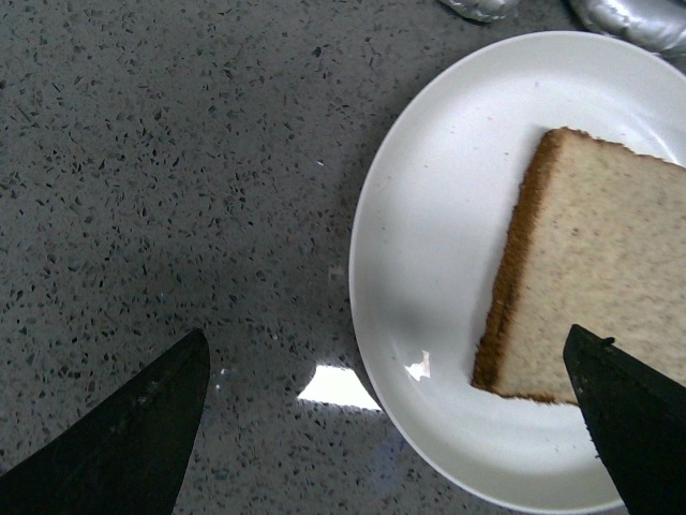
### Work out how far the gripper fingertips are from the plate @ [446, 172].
9cm

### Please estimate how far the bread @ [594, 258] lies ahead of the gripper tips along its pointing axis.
6cm

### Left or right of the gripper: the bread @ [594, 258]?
Right

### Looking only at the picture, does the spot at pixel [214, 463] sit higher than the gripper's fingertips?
No

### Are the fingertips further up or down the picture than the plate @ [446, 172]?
Down

